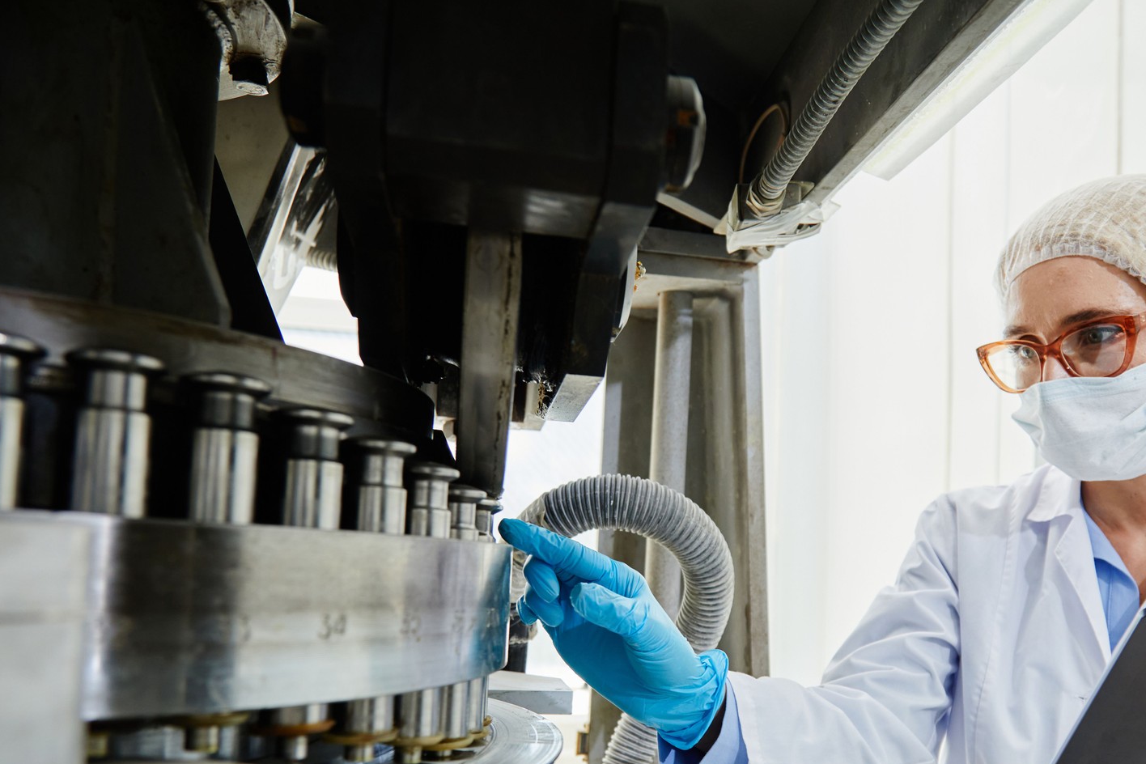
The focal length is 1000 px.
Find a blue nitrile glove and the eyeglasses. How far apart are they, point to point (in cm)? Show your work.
Blue nitrile glove: at (617, 634), depth: about 59.7 cm
Eyeglasses: at (1068, 351), depth: about 67.6 cm
Offset in the image plane: about 35.2 cm
Depth offset = 67.6 - 59.7 = 7.9 cm
Total distance = sqrt(offset in the image plane^2 + depth offset^2) = sqrt(35.2^2 + 7.9^2) = 36.1 cm
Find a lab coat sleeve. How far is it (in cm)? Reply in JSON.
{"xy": [855, 704], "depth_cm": 67.5}
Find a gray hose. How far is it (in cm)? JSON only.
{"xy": [694, 602], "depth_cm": 75.8}
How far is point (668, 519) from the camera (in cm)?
68.8
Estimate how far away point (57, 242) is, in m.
0.37
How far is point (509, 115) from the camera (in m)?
0.38
